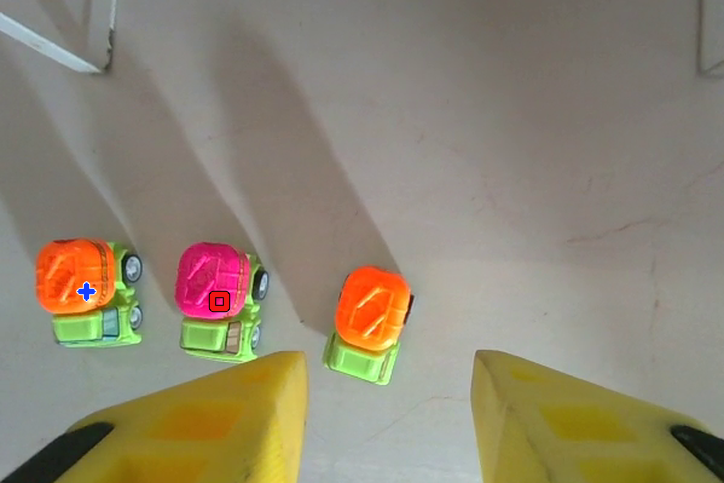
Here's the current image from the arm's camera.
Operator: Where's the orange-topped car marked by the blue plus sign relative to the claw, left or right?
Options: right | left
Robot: left
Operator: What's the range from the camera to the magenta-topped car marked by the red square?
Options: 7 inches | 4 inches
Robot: 7 inches
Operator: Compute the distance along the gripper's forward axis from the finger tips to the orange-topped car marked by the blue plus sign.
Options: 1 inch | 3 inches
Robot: 3 inches
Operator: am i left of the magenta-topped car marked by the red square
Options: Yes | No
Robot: No
